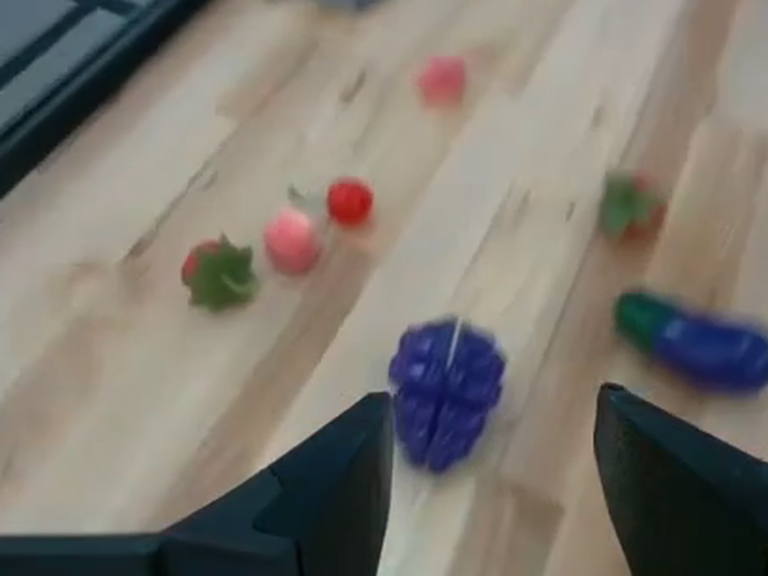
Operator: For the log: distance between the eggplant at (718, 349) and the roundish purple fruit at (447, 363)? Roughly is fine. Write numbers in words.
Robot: twelve centimetres
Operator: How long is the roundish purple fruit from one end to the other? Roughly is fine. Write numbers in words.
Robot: six centimetres
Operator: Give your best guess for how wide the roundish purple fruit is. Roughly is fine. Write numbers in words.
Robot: four centimetres
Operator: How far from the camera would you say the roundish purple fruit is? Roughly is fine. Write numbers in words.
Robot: twenty-five centimetres
